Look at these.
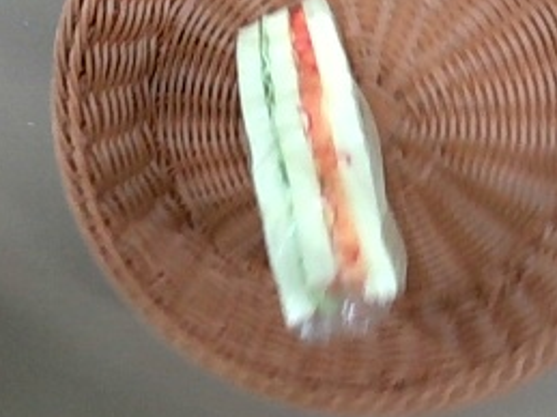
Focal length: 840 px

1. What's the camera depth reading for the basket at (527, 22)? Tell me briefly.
About 39.7 centimeters.
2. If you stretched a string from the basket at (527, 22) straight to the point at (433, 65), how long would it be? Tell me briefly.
Estimated: 4.8 centimeters.
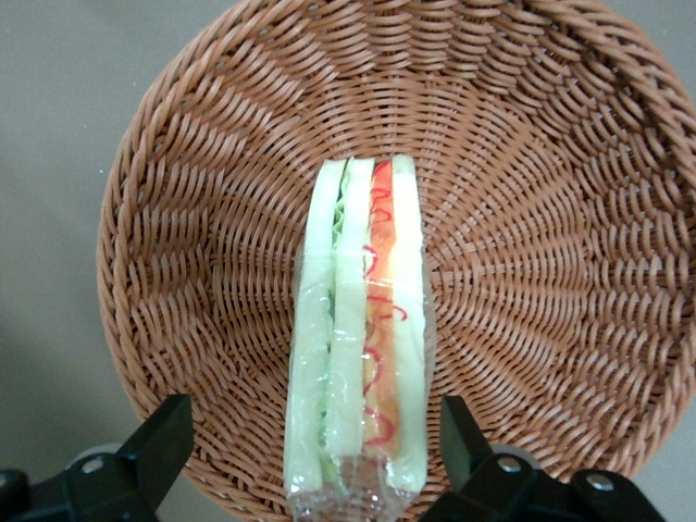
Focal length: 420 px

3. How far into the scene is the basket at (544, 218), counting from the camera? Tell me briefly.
Somewhere near 22.8 centimeters.
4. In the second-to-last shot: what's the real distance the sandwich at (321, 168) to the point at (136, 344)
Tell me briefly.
Just about 19.5 centimeters.
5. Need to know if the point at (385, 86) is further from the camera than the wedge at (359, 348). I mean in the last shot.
yes
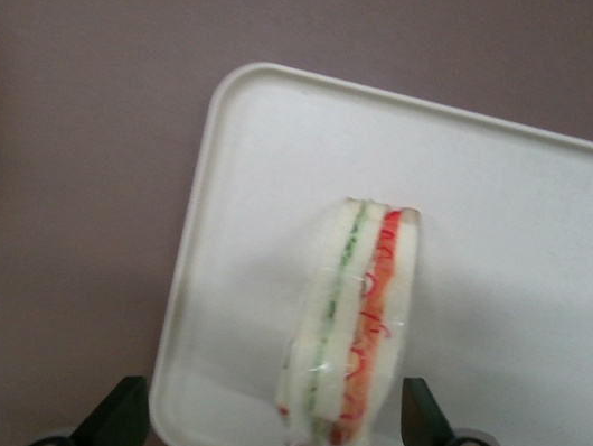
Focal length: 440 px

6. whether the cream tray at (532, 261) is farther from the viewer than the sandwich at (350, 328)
yes
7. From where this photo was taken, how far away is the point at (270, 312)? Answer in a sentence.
It's 28.7 centimeters away.
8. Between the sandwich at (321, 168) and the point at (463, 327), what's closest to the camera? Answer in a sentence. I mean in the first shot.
It's the sandwich at (321, 168).
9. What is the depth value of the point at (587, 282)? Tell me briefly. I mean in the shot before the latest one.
Estimated at 23.7 centimeters.
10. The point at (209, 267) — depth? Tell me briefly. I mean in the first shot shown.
Estimated at 44.7 centimeters.
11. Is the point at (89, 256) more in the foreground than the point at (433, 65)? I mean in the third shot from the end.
no
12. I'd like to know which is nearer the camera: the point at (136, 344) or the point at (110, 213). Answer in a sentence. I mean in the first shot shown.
I'd say the point at (110, 213).
